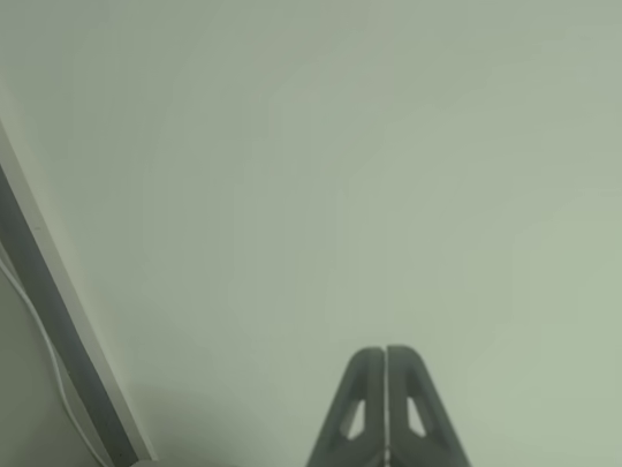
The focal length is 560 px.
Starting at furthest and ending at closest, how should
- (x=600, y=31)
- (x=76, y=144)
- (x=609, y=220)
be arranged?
(x=76, y=144) → (x=609, y=220) → (x=600, y=31)

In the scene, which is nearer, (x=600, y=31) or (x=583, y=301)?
(x=600, y=31)

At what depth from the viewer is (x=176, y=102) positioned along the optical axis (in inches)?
25.37

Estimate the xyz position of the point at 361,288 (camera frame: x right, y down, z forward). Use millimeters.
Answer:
(64, 69, 701)

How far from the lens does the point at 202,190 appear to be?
68.5cm

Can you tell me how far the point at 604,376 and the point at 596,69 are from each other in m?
0.393

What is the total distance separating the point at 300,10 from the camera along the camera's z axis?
580 millimetres

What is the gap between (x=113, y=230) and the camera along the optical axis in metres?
0.734

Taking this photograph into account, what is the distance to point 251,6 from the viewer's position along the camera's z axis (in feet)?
1.930

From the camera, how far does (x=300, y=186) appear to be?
658 mm

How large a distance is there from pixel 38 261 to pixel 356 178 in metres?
0.425

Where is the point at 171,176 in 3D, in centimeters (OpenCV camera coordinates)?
(-15.5, -6.2, 68.5)

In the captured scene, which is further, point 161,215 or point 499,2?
point 161,215

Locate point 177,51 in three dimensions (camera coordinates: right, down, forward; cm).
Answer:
(-13.0, -18.1, 62.2)

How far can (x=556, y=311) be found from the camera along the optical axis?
2.163 feet

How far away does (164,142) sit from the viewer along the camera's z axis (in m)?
0.669

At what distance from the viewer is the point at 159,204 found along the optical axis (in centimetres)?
70.5

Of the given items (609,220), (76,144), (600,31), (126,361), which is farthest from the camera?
(126,361)

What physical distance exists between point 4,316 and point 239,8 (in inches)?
18.52

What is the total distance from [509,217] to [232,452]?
0.571 meters

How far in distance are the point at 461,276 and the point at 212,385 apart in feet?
1.308

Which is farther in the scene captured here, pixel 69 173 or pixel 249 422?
pixel 249 422

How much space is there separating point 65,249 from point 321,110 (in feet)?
1.249
